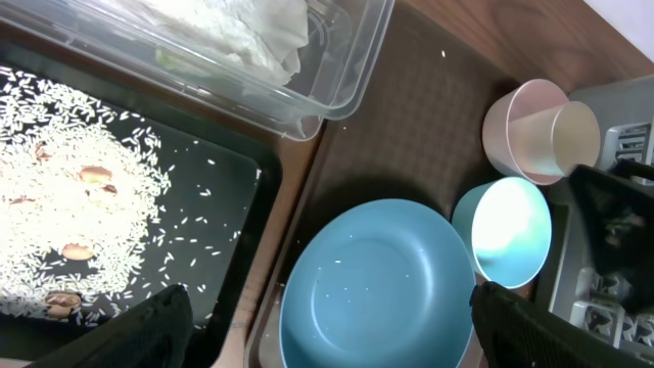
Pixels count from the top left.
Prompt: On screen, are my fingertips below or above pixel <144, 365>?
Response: above

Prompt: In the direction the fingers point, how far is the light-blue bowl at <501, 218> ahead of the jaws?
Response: 26.5 cm

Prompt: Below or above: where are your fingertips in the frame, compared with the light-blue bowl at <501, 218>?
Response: below

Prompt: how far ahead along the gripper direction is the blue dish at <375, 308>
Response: 17.6 cm

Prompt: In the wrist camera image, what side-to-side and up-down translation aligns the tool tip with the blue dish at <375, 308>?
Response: 4.7 cm to the right and 18.8 cm down

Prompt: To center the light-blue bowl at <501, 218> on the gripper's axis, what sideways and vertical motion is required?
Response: 20.4 cm to the right and 13.6 cm down

